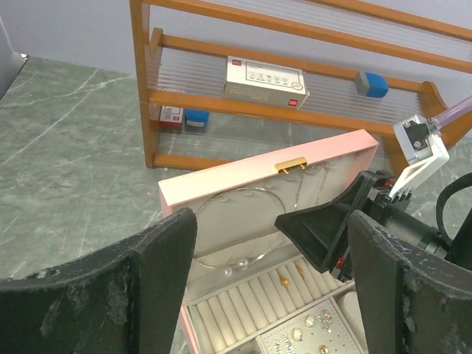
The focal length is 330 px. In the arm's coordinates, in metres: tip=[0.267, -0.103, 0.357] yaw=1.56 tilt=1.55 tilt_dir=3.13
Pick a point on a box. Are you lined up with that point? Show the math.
Box: at (262, 83)
Spot straight below the gripper: (206, 342)
Offset right in the image ~ 0.016 m
Offset up in the image ~ 0.302 m
Image right, in the arm's axes = (cos(yaw), sin(yaw)) = (cos(1.56), sin(1.56)) = (0.011, 1.000)
Image up, in the arm's axes = (-sin(yaw), cos(yaw)) = (-1.000, 0.011)
Move = offset right * image right + offset up * image up = 0.016 * (0.011, 1.000) + 0.302 * (-1.000, 0.011) = (-0.302, 0.019) m
Target = tip + move = (0.267, -0.103) + (-0.302, 0.019) = (-0.035, -0.084) m
Length of the move = sqrt((-0.302)**2 + 0.019**2) = 0.303 m
Lined up (within 0.02 m)? 0.303 >= 0.02, so no
